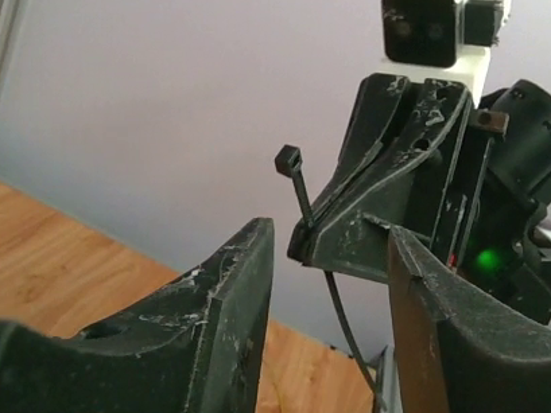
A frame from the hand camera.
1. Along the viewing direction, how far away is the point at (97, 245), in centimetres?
about 76.3cm
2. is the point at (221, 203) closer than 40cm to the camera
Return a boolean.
false
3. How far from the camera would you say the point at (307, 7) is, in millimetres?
about 689mm
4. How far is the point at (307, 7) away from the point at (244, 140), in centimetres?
about 20.8cm
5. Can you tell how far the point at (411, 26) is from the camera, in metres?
about 0.266m
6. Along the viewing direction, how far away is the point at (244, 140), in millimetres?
about 769mm
